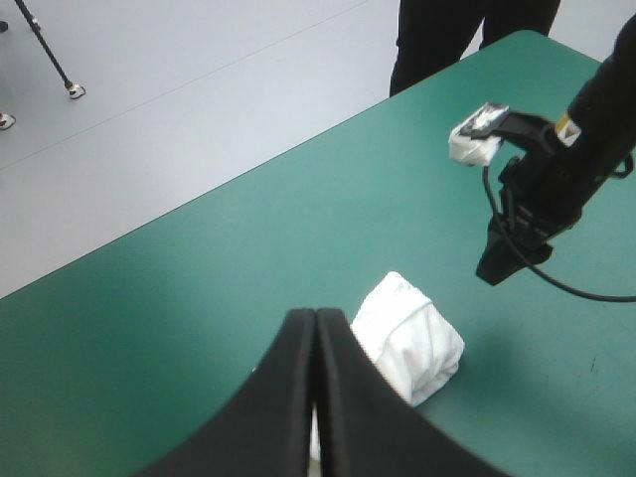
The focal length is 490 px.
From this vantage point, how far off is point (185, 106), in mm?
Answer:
Around 2439 mm
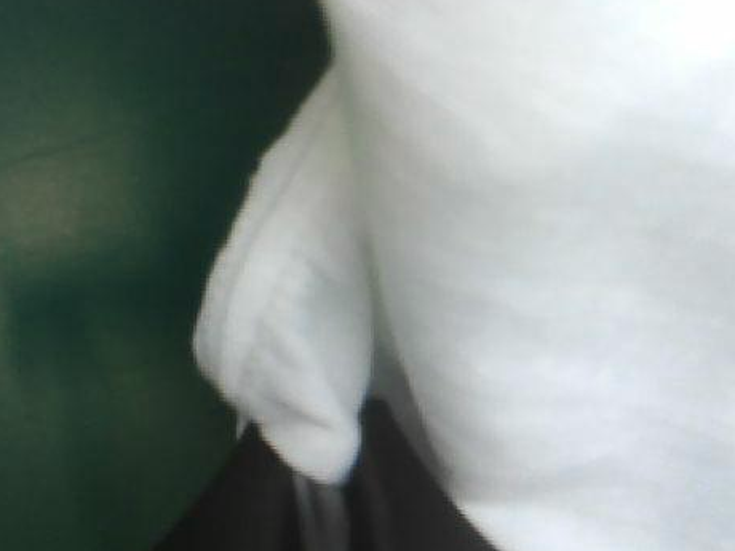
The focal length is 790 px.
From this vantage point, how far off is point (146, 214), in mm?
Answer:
Around 96 mm
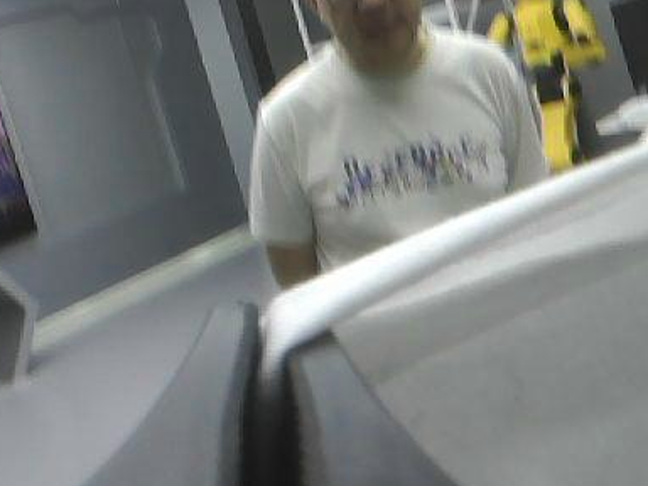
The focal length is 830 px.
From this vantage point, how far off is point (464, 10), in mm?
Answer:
Around 3531 mm
